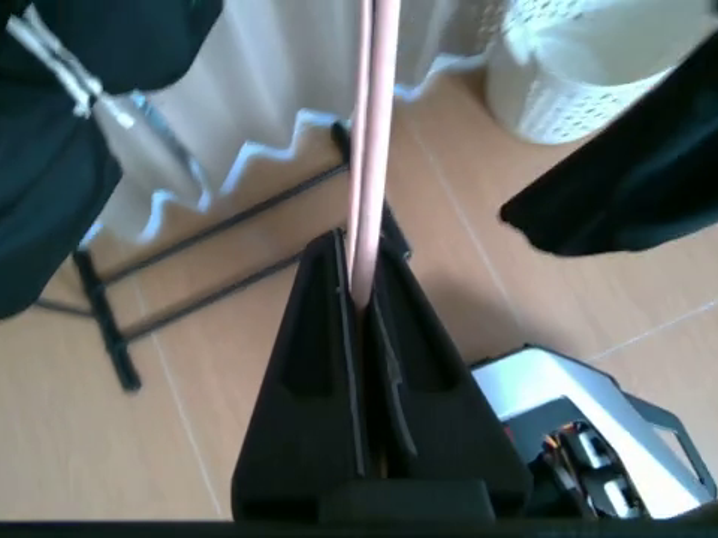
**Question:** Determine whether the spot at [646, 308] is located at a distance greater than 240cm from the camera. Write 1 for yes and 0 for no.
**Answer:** 0

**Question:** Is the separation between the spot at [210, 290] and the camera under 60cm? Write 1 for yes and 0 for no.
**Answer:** 0

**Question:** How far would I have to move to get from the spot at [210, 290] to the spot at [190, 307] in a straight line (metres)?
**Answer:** Around 0.063m.

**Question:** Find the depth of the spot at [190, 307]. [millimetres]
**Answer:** The depth is 1188mm.

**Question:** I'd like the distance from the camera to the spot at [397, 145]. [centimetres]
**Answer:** The depth is 128.1cm.

